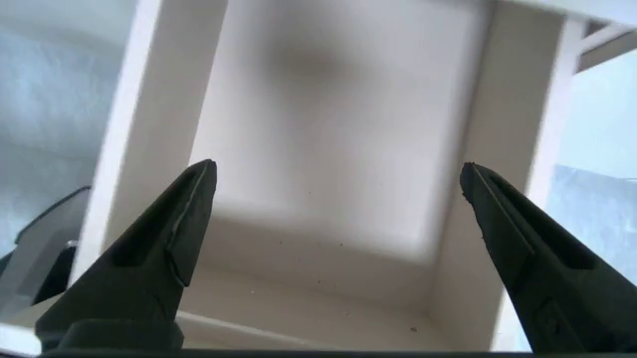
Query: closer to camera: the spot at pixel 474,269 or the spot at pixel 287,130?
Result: the spot at pixel 474,269
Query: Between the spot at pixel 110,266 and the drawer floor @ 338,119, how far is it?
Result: about 34.5 centimetres
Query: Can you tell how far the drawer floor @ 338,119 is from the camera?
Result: about 40.0 centimetres
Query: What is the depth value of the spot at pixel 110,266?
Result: about 7.6 centimetres
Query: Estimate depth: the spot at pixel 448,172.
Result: about 40.0 centimetres
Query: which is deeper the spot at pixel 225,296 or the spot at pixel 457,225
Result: the spot at pixel 457,225
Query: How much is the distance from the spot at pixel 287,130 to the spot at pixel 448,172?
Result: about 20.4 centimetres
